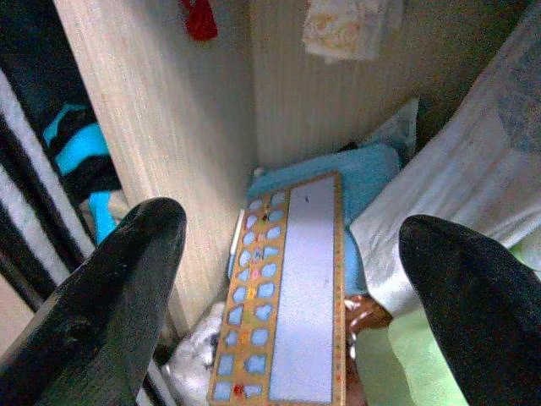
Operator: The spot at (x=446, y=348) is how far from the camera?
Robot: around 80mm
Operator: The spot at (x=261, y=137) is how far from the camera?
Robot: around 664mm
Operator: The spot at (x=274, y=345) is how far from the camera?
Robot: around 461mm
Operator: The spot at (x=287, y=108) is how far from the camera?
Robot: around 610mm
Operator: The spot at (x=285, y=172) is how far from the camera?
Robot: around 648mm
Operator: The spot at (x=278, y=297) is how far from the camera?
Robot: around 502mm
